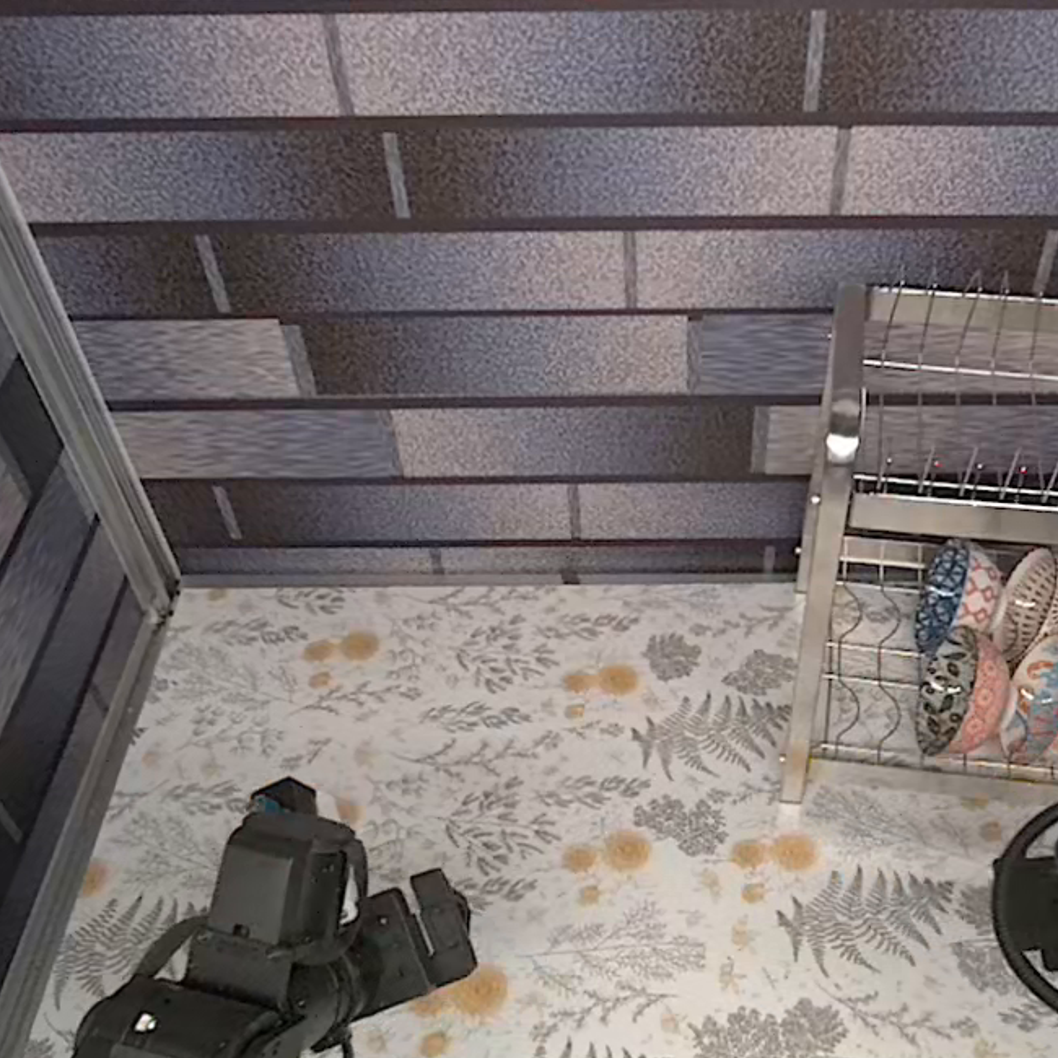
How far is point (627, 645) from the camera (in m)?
1.184
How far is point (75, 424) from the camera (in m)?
1.087
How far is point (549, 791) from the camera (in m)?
1.071
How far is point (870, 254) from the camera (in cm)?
100.5
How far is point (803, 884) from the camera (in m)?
1.014
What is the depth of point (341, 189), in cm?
95.2
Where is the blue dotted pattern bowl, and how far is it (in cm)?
(948, 575), 116.1 cm
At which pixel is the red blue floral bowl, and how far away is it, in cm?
(1052, 707), 107.9 cm
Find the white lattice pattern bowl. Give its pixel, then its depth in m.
(1027, 594), 1.158 m
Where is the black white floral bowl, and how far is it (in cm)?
(943, 674), 109.4 cm
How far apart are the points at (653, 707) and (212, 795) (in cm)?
41.3
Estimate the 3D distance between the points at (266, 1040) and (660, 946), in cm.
47.9
